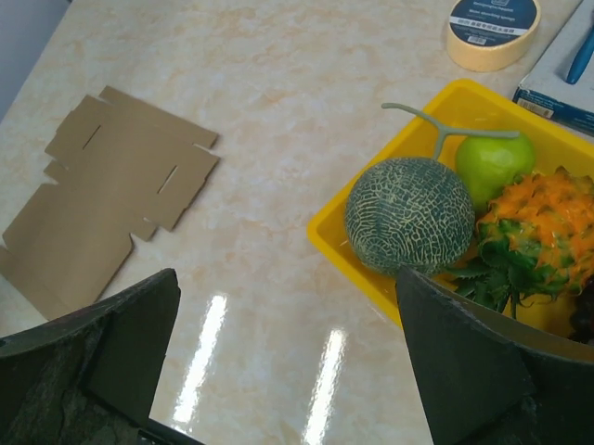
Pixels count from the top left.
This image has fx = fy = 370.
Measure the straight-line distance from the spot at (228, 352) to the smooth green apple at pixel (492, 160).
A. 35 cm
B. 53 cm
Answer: A
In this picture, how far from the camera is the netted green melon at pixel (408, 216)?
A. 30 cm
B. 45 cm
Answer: A
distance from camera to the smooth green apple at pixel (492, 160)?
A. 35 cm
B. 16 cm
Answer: A
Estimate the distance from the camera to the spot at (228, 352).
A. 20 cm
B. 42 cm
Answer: B
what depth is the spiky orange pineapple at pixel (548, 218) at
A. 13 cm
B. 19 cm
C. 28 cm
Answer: C
